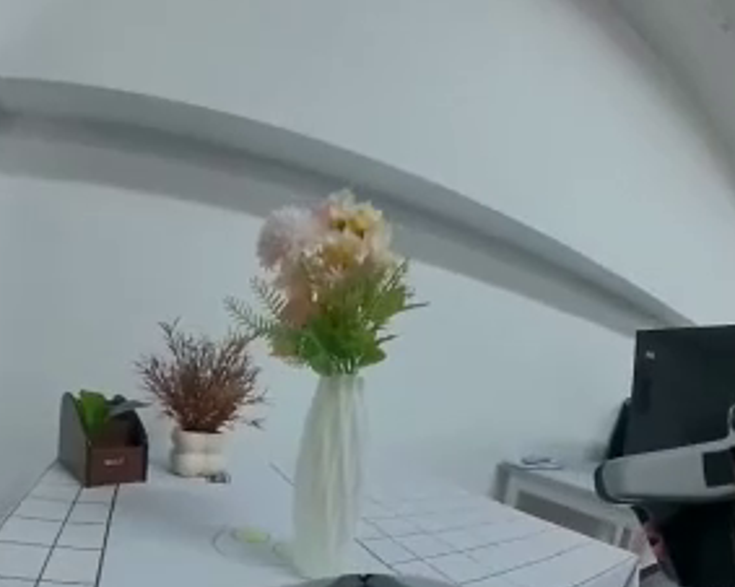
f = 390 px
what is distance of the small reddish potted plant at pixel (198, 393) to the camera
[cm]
About 61.3 cm.
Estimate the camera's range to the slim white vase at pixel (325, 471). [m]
About 0.337 m.
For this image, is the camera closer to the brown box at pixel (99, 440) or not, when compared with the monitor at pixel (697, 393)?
Yes.
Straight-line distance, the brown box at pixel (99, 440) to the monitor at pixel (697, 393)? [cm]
About 138.6 cm.
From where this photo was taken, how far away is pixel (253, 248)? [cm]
About 94.6 cm.
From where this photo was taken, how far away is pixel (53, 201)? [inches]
About 30.0 in.
